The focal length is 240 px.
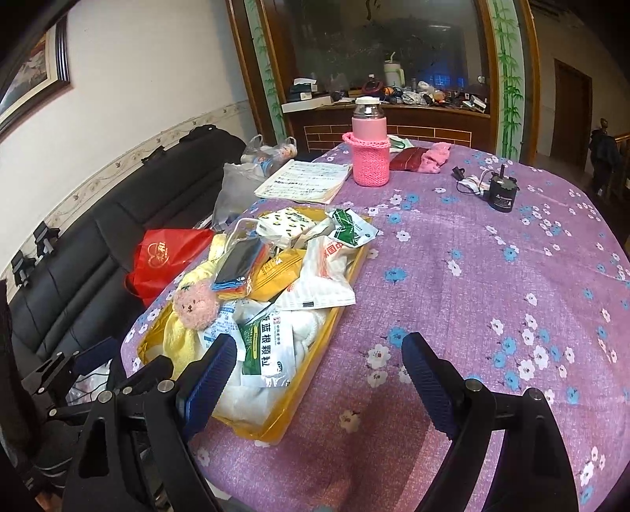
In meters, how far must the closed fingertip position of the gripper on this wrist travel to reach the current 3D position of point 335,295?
0.077

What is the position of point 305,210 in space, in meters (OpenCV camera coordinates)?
(-0.021, -0.086, 0.349)

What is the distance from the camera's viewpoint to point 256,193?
481 millimetres

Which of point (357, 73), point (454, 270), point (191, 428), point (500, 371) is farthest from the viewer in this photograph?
point (357, 73)

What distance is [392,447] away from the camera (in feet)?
0.490

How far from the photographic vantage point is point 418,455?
0.454ft

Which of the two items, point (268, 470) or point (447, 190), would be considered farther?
point (447, 190)

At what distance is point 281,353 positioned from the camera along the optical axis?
193mm

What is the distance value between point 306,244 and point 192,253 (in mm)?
732

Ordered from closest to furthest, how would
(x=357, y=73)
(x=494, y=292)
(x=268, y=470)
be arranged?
(x=268, y=470)
(x=494, y=292)
(x=357, y=73)

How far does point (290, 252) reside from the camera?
22.8cm

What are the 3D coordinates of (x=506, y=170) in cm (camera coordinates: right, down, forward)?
(50.9, -26.9, 47.0)

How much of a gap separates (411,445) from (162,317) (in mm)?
283

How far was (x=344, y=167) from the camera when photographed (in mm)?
537

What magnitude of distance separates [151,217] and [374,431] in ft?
3.782

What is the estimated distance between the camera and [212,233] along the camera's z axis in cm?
87.6

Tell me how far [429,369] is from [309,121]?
4.861 ft

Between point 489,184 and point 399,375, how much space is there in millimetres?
467

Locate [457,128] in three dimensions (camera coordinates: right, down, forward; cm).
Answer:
(67.4, -69.1, 89.5)

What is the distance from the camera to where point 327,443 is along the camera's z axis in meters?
0.162

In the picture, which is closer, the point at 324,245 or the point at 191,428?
the point at 191,428

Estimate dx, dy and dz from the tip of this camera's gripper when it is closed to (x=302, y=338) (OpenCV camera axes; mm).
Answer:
(-16, 24, 79)

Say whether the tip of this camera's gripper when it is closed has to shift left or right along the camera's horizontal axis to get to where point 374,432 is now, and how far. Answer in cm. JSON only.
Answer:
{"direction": "right", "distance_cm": 4.4}

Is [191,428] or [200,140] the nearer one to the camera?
[191,428]

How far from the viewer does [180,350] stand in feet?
0.662

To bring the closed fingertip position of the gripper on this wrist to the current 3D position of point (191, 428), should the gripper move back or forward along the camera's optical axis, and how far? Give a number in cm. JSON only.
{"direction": "back", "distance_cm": 6.9}

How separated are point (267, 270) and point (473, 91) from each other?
4.473 ft
